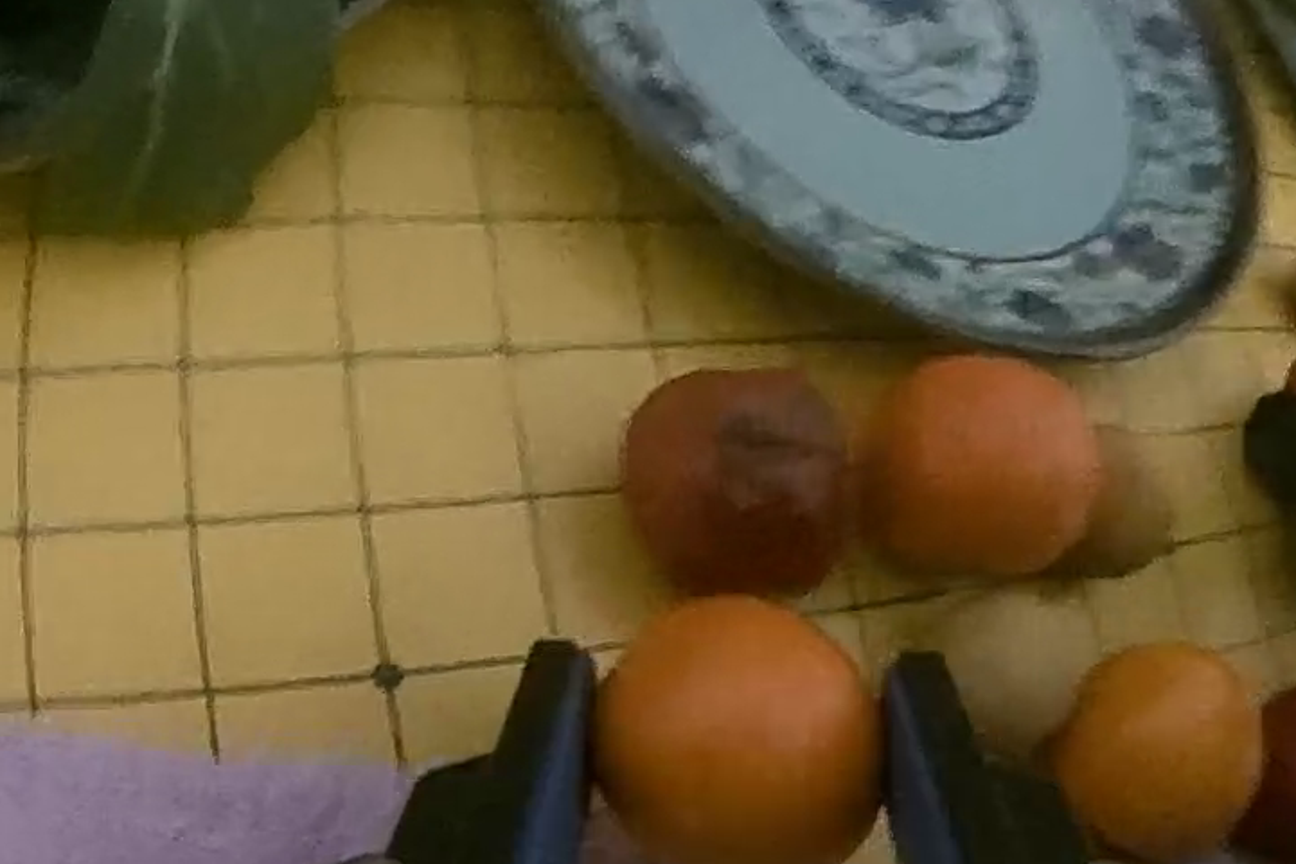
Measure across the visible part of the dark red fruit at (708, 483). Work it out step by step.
Actual span: about 3.0 cm
Endpoints: (619, 483), (854, 483)
Span in pixels = 854 - 619 = 235 px
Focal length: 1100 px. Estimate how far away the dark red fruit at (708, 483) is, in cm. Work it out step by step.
Distance = focal length * actual span / span in pixels = 1100 * 3.0 / 235 = 14.0 cm
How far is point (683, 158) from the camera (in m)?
0.165
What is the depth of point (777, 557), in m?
0.140
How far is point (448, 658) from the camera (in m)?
0.140
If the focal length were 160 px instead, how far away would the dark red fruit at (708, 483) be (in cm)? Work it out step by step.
Distance = focal length * actual span / span in pixels = 160 * 3.0 / 235 = 2.0 cm
